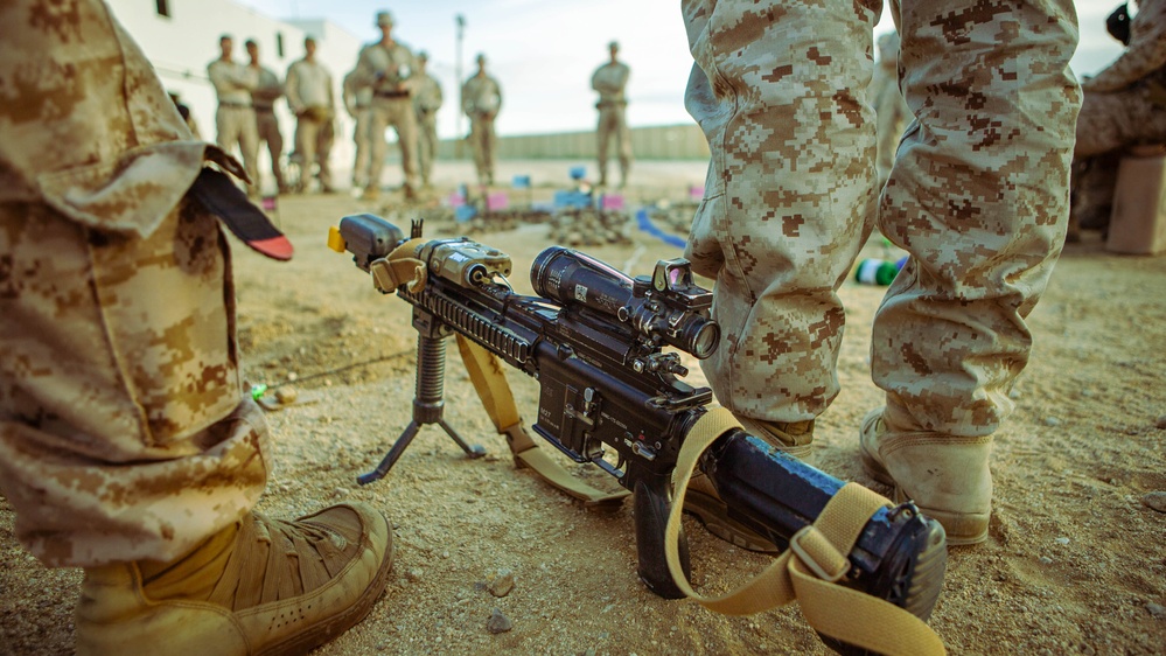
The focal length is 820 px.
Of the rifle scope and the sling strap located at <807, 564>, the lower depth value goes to the sling strap.
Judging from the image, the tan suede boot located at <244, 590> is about 11.8 inches long.
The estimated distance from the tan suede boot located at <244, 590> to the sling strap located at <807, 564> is 19.8 inches.
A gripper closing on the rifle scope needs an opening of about 2.7 inches.
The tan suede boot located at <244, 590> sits 29.6 inches from the camera.
